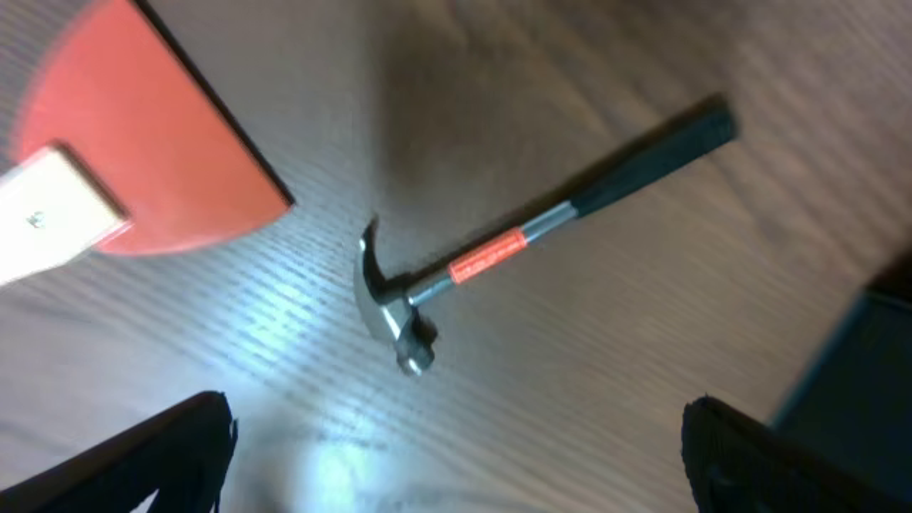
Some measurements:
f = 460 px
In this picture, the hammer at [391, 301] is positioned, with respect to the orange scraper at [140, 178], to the right.
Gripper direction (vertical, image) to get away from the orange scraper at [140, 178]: down.
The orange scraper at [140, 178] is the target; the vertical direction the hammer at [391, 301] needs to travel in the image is up.
